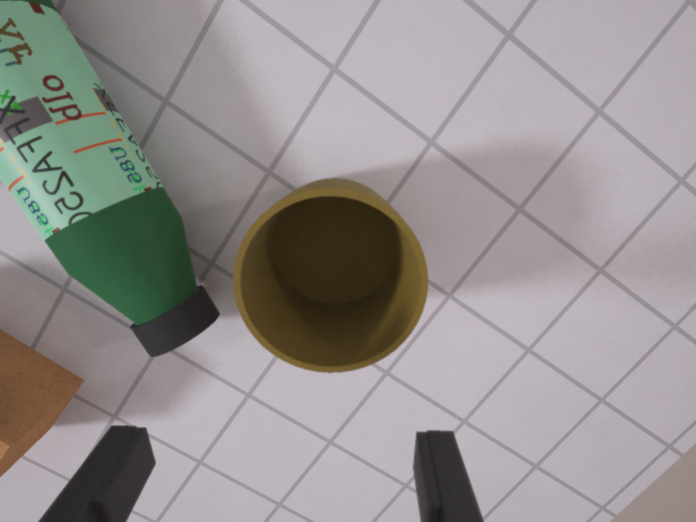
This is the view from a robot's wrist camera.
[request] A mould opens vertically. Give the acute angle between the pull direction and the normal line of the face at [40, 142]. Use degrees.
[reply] 18°
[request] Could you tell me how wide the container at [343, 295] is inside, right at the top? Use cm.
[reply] 5.5 centimetres
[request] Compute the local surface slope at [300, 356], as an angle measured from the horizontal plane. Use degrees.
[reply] 88°
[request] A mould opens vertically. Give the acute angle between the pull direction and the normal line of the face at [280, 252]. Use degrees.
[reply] 0°
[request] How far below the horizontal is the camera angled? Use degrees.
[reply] 74°
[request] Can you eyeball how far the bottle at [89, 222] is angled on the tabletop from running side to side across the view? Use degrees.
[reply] 64°
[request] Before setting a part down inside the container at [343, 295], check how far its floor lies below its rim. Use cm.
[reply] 5.1 centimetres
